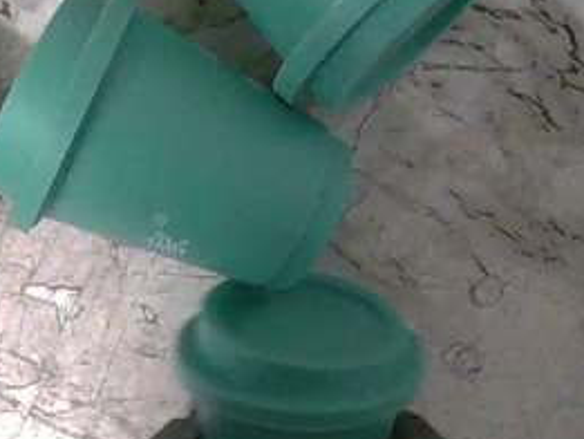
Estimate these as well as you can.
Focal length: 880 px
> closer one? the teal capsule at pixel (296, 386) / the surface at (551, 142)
Looks like the teal capsule at pixel (296, 386).
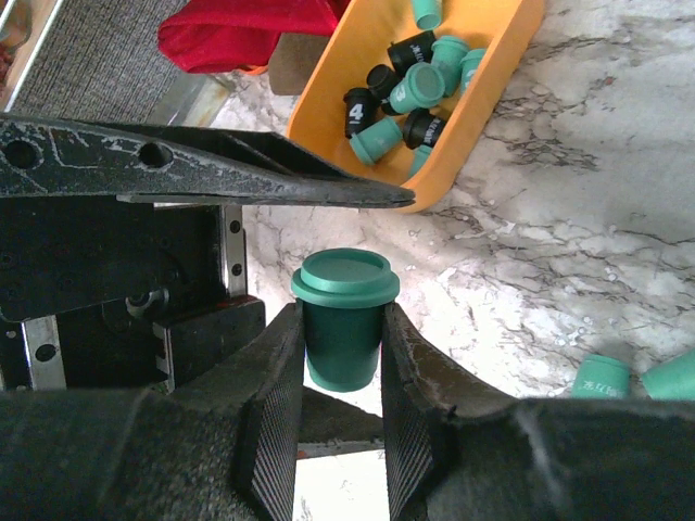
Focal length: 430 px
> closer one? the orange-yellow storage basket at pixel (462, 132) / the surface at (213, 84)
Looks like the orange-yellow storage basket at pixel (462, 132).
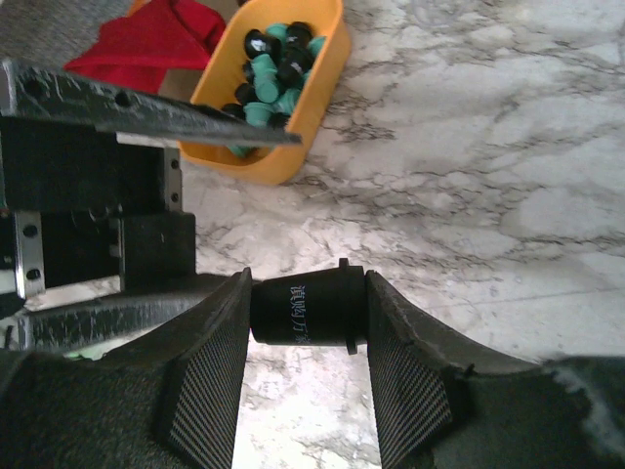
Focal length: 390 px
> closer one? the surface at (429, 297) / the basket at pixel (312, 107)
Looks like the surface at (429, 297).
